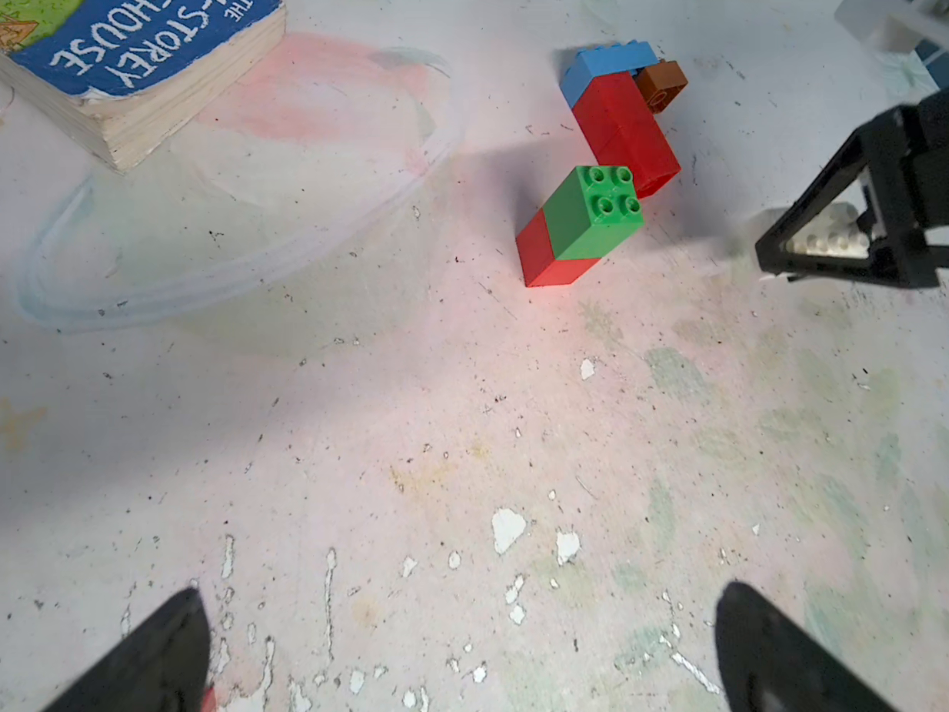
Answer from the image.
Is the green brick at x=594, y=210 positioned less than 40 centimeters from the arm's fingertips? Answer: Yes.
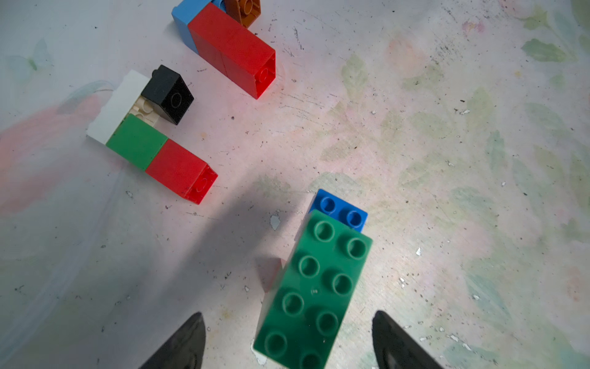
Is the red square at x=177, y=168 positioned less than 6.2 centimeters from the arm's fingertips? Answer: No.
